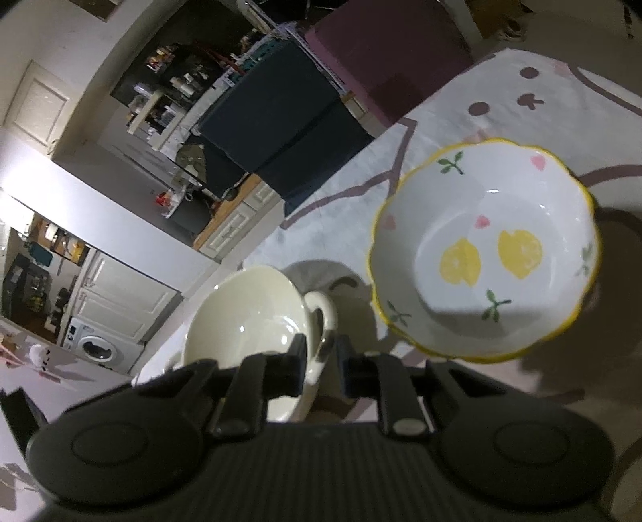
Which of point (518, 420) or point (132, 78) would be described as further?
point (132, 78)

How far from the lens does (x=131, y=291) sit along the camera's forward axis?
2098 millimetres

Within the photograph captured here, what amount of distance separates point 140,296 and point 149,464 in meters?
2.60

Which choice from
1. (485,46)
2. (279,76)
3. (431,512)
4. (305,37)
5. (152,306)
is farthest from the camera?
(152,306)

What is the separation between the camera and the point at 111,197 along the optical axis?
1.55 meters

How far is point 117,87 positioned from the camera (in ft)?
4.58

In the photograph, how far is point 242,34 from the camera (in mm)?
1442

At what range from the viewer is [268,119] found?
0.83 m

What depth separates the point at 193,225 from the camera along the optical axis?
1951 mm

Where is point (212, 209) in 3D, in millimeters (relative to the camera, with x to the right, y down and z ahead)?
(-782, -460, 2004)

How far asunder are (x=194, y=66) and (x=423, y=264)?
1863 mm

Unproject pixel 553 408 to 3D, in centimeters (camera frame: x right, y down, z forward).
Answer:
(5.9, 3.4, 5.3)

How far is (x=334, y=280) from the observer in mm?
311

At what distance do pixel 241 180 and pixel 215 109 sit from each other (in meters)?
1.18

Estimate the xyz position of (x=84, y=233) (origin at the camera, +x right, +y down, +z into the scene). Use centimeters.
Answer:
(-166.7, -28.6, 159.4)

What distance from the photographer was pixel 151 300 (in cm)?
223.1

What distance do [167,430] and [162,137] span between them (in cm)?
196.4

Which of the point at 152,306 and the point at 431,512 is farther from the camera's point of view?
the point at 152,306

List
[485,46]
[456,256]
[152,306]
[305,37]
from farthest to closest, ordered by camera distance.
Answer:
[152,306] → [485,46] → [305,37] → [456,256]

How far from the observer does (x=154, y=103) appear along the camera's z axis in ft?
4.48

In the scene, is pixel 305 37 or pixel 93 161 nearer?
pixel 305 37

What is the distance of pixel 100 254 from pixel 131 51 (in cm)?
145.7

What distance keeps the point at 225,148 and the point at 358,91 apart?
0.96m
